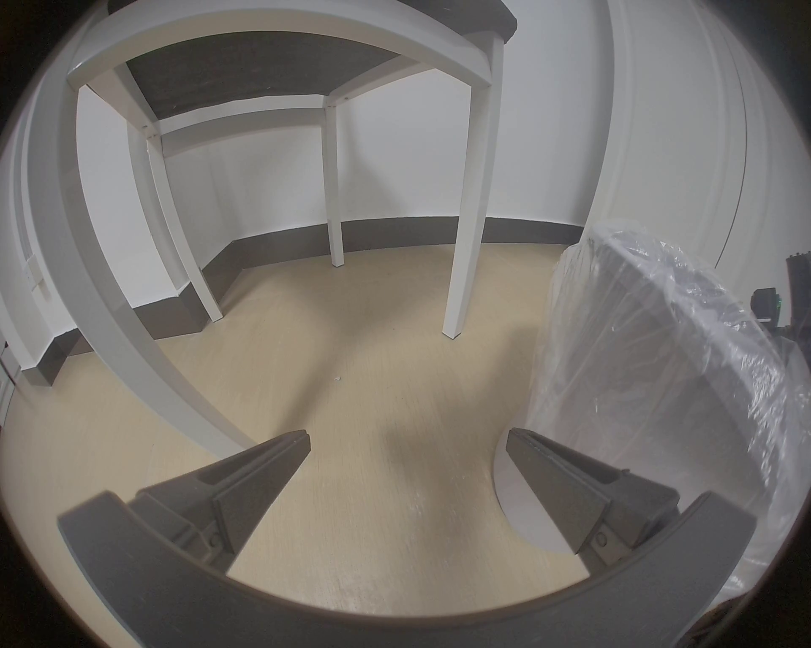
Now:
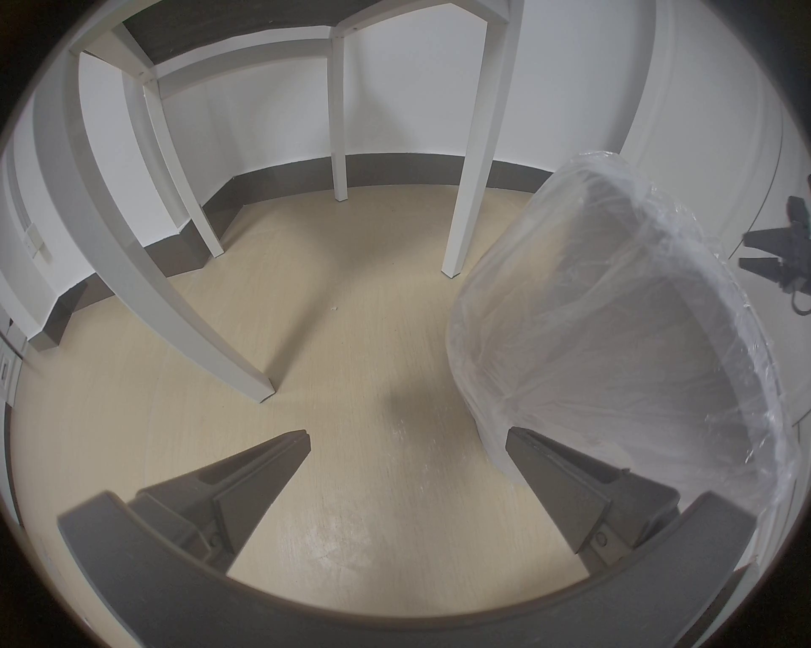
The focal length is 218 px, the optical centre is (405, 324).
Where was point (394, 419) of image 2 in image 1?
[410, 493]
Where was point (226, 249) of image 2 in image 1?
[225, 314]
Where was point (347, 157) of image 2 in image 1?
[343, 223]
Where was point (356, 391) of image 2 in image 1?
[367, 466]
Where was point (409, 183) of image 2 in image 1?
[402, 245]
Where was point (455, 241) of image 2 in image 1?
[455, 303]
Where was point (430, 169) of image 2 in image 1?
[421, 231]
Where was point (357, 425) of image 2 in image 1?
[370, 502]
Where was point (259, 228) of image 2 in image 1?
[259, 294]
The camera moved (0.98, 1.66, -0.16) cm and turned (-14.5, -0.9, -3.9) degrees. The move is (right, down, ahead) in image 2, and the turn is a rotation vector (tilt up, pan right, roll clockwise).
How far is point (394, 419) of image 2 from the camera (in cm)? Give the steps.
Match in image 1: (410, 493)
Lens distortion: too large to triangulate
Depth by eye: about 23.2 cm
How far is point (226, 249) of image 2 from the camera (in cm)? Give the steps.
Match in image 1: (225, 314)
Lens distortion: too large to triangulate
Depth by eye: about 38.9 cm
